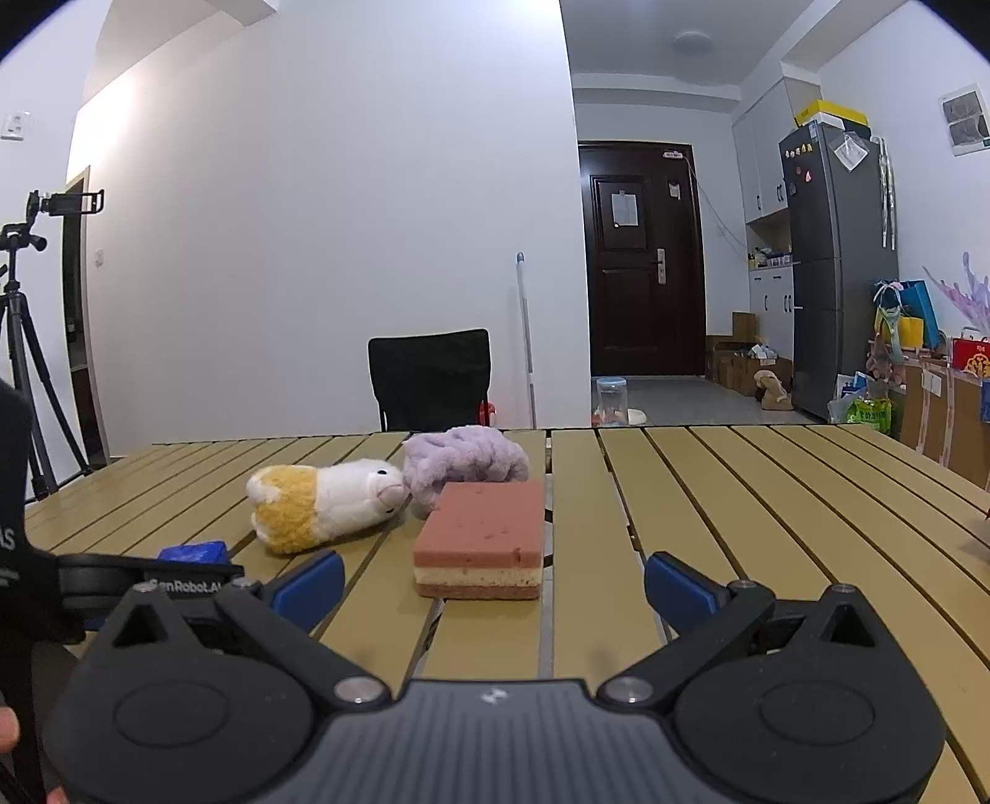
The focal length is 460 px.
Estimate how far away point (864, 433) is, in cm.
47.8
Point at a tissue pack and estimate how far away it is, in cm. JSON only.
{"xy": [192, 551], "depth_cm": 25.1}
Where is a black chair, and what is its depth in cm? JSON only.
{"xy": [430, 377], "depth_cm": 129.6}
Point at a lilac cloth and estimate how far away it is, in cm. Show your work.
Position in the image: (464, 464)
Edge pixels: (405, 481), (513, 441)
Size in the image = √((513 - 405)² + (481 - 441)²) = 115 px
Actual size ≈ 8.8 cm
Distance = focal length × actual size / size in the image = 460 × 8.8 / 115 = 35.2 cm
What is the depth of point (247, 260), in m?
1.707
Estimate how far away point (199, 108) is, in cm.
146.6
